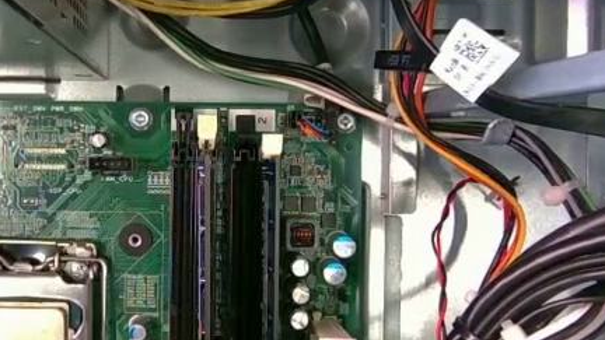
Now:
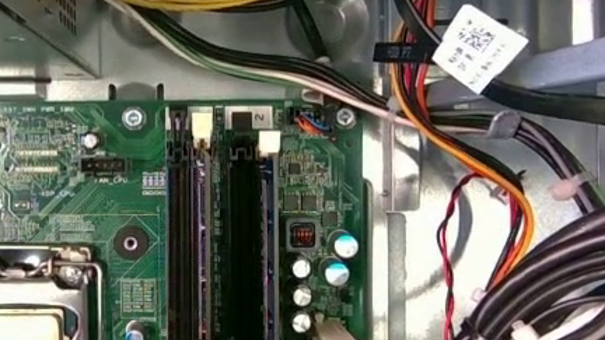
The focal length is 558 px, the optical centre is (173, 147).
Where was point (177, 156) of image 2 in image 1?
[182, 156]
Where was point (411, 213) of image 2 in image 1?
[407, 216]
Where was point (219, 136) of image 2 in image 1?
[223, 138]
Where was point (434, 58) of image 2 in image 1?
[432, 67]
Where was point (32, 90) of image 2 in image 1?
[42, 89]
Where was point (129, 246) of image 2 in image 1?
[133, 243]
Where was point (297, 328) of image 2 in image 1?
[295, 325]
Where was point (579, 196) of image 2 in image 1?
[568, 202]
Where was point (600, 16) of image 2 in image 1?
[594, 29]
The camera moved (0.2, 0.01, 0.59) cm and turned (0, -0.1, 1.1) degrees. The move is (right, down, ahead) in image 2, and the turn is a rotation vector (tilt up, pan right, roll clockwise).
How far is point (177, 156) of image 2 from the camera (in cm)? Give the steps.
Same point in image 1: (182, 156)
Lens distortion: small
With the camera's turn undone = (182, 156) rotated by (0, 0.1, -1.1) degrees = (183, 156)
Shift in x = 183 − 177 = 6 px, too small to triangulate
Depth by eye ≈ 18.9 cm
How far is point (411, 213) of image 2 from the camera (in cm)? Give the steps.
Same point in image 1: (407, 216)
Lens distortion: small
With the camera's turn undone = (407, 216) rotated by (0, 0.1, -1.1) degrees = (409, 212)
Shift in x = 409 − 411 = -2 px, too small to triangulate
Depth by eye ≈ 19.9 cm
